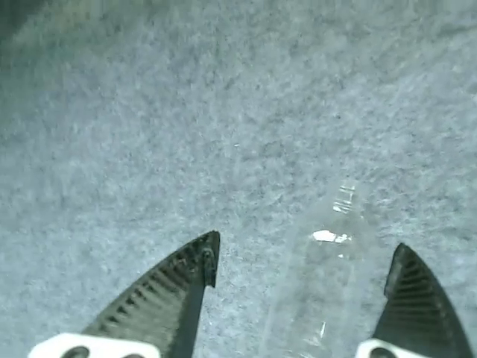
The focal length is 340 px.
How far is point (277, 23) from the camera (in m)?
0.187
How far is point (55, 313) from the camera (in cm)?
30.4
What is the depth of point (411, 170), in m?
0.163
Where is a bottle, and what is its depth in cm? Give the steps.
Position in the image: (317, 296)
Edge pixels: (284, 265), (358, 277)
Apparent size = sqrt((358 - 284)**2 + (277 - 265)**2) = 75 px
Actual size ~ 4.1 cm
Depth = focal length * actual size / apparent size = 340 * 4.1 / 75 = 18.6 cm
